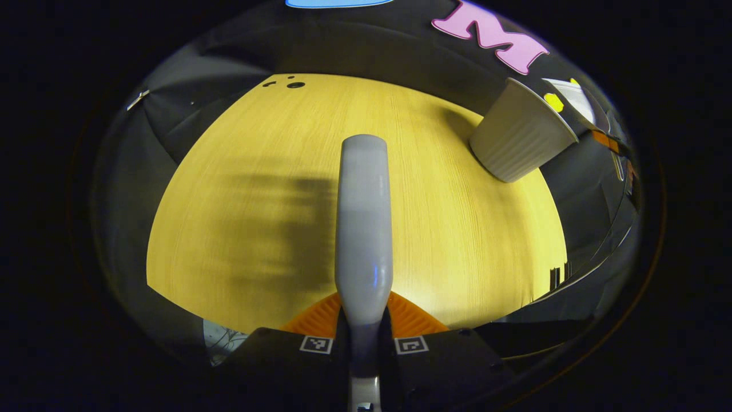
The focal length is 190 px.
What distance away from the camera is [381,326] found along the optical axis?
0.089 m

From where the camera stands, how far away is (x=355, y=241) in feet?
0.338

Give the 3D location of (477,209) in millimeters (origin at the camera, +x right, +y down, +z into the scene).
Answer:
(194, 1, 273)

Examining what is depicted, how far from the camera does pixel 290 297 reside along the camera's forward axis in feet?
0.539

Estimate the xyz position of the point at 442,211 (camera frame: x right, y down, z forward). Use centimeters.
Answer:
(11.6, 0.3, 25.5)

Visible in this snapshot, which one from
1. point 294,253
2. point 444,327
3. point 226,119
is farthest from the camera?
point 226,119

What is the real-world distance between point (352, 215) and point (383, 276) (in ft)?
0.146

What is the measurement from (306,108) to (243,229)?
28.8 cm

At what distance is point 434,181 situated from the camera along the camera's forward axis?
278 millimetres

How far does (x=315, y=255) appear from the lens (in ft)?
0.630

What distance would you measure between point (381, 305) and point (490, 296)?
23.3cm

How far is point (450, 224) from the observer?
0.248 metres

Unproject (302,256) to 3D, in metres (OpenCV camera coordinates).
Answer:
(-0.069, 0.059, 0.188)

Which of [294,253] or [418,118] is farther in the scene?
[418,118]

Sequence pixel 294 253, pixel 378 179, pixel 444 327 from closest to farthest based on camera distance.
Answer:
pixel 444 327 → pixel 378 179 → pixel 294 253

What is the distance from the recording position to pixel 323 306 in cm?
10.6

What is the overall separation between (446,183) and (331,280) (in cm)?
24.1

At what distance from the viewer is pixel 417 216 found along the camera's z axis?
243 millimetres

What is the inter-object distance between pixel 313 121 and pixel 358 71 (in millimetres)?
321

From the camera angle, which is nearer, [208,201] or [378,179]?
[378,179]

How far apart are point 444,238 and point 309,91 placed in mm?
461

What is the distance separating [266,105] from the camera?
297mm

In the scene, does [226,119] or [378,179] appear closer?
[378,179]
